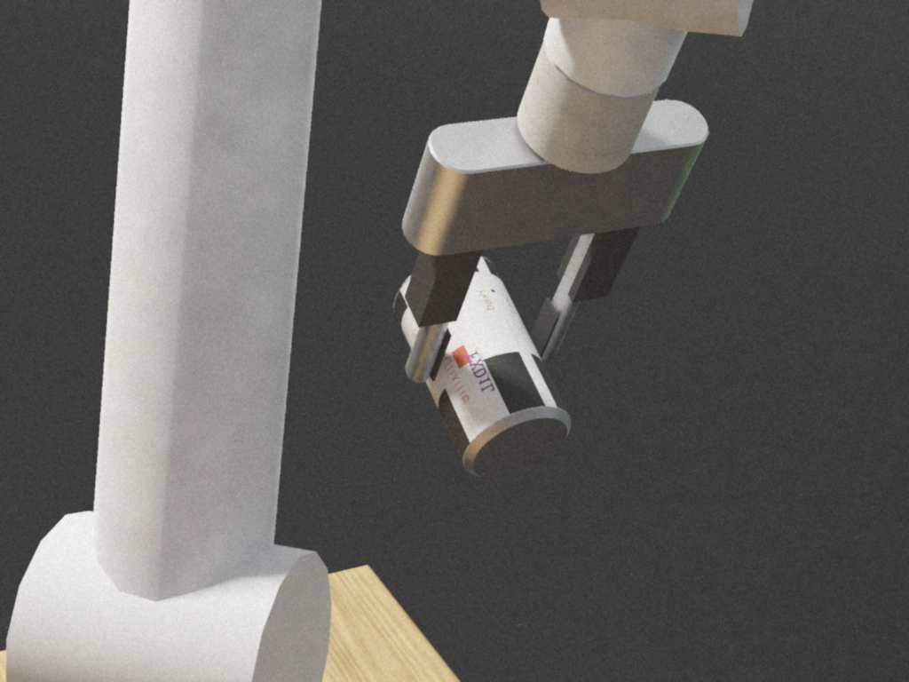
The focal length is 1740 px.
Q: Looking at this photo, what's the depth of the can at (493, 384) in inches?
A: Maybe 38.2 in.
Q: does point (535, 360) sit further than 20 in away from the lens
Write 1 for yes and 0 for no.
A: 1
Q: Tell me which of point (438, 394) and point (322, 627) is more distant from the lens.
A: The more distant is point (438, 394).
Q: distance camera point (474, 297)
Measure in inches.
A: 39.5 in or so.
